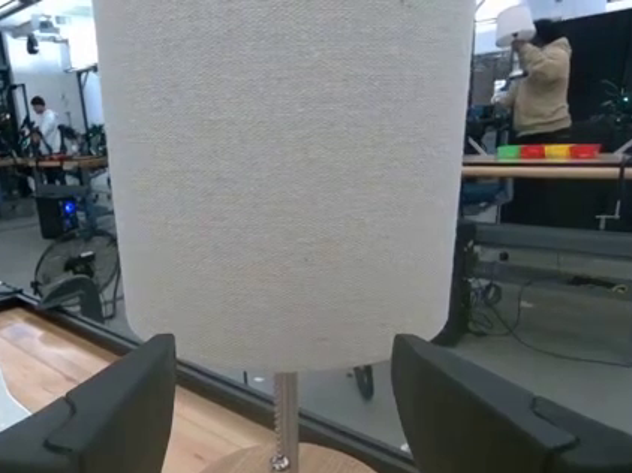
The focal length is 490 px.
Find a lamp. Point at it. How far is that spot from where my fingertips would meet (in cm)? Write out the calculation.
Where the fingertips would meet: pixel (292, 354), depth ≈ 10.9 cm
Lamp: pixel (283, 104), depth ≈ 17.1 cm
Forward = object depth − fingertip depth = 17.1 − 10.9 = 6.2 cm
Right of the fingertips ≈ 0.3 cm
Down from the fingertips ≈ -7.8 cm
Total distance = √(forward² + right² + down²) = √(6.2² + 0.3² + (-7.8)²) = 10.0 cm
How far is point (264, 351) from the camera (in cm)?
19.5
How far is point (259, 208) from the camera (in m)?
0.182
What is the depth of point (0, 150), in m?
4.730
